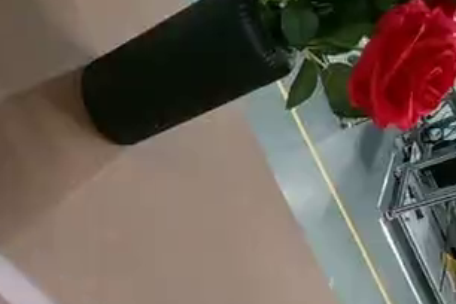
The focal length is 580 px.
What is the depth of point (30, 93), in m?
0.51
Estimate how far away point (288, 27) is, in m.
0.48
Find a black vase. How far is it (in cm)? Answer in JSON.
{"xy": [210, 55], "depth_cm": 49.1}
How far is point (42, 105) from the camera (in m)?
0.52
